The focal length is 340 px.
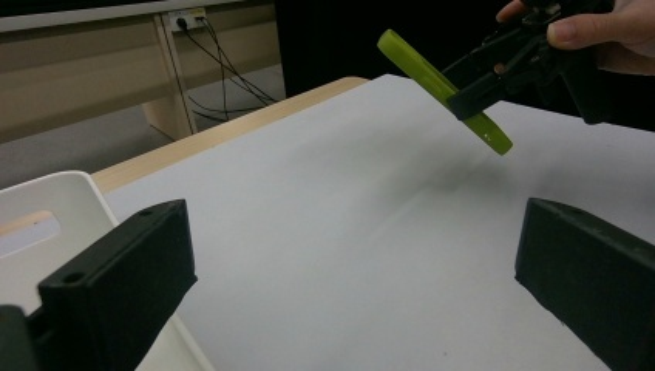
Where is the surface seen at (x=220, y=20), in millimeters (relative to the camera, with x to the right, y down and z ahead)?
(-504, -781, 1575)

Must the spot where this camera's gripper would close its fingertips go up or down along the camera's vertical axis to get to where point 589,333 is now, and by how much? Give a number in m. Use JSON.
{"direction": "down", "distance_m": 0.024}

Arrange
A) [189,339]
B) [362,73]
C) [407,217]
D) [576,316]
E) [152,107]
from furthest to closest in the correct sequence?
[152,107] > [362,73] > [407,217] > [189,339] > [576,316]

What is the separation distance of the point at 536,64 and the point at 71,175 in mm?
328

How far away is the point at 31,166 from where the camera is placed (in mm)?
1735

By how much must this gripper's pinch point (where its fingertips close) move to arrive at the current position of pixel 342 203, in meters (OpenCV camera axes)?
(0.006, 0.010, 0.230)

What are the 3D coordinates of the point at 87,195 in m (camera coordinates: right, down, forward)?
(-0.159, 0.006, 0.221)

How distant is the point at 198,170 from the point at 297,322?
9.49 inches

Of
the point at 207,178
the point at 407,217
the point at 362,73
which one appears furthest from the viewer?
the point at 362,73

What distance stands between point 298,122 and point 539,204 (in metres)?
0.439

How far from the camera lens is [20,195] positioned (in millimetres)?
213

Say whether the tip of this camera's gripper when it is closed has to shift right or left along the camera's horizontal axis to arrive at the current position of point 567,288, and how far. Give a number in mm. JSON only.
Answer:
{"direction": "right", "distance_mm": 46}

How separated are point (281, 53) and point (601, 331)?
1479mm

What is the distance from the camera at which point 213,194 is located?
14.21 inches

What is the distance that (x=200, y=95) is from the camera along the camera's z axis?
7.223ft

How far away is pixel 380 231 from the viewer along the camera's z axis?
0.308 meters

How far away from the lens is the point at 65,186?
223 millimetres

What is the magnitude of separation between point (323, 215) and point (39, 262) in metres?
0.220

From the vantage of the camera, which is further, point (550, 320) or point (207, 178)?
point (207, 178)

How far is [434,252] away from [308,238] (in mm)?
111

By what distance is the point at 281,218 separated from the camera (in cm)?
32.6

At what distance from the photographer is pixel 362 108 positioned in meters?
0.539

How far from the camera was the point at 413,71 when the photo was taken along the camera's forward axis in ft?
0.911

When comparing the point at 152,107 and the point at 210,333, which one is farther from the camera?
the point at 152,107

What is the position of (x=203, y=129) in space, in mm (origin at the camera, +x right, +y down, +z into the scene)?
(-715, -330, 1935)

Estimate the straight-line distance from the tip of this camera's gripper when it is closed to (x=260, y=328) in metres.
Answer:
0.159
